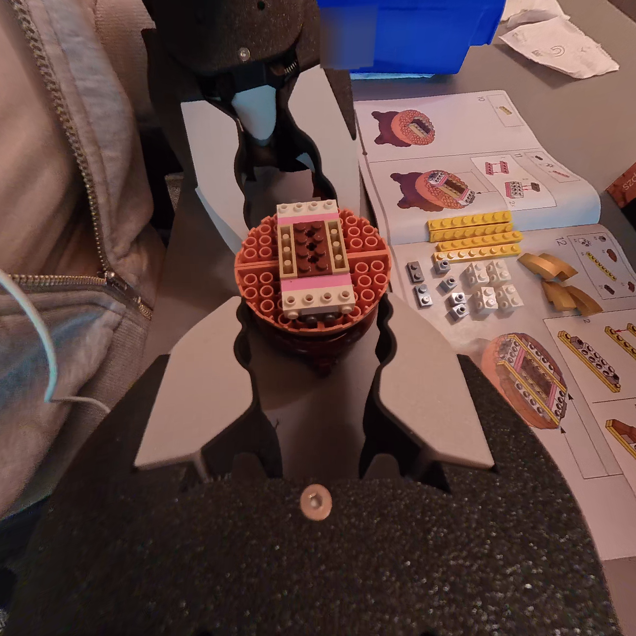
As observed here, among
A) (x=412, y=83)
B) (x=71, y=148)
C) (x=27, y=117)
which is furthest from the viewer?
(x=412, y=83)

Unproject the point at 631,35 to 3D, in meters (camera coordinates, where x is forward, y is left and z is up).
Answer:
(0.339, -0.399, 0.359)

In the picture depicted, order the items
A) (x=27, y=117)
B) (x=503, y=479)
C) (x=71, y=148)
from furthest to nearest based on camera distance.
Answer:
(x=71, y=148)
(x=27, y=117)
(x=503, y=479)

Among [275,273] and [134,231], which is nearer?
[275,273]

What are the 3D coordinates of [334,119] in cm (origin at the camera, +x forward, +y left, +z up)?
(14.7, -0.9, 10.9)

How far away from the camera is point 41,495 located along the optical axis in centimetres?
17.8

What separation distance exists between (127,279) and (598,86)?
504 millimetres

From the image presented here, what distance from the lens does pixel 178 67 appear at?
0.134m

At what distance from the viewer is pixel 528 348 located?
0.561 feet

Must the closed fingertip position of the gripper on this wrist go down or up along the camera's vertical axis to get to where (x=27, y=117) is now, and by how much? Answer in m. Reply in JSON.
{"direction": "up", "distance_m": 0.082}

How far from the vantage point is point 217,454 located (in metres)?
0.064

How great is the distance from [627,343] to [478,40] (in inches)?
12.31

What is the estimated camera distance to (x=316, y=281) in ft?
0.398

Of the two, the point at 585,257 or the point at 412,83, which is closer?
the point at 585,257

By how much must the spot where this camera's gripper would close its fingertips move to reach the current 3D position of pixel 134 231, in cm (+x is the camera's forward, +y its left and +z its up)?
(3.8, 12.3, 4.9)

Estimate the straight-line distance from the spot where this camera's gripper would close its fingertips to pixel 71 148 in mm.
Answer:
154

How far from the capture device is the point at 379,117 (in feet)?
0.910

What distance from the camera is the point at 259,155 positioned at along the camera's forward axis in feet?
0.606

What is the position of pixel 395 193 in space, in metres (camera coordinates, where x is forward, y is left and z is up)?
(0.226, -0.065, 0.105)

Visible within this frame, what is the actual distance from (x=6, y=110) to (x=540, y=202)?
1.067 ft

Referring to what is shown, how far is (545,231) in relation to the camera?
20.9cm

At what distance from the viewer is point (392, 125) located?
0.272m

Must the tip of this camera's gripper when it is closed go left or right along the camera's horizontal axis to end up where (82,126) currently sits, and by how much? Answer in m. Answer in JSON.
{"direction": "left", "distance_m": 0.119}

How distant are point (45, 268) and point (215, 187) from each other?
0.334 feet

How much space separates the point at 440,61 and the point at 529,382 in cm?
33.7

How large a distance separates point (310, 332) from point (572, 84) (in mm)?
429

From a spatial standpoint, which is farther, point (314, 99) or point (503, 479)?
point (314, 99)
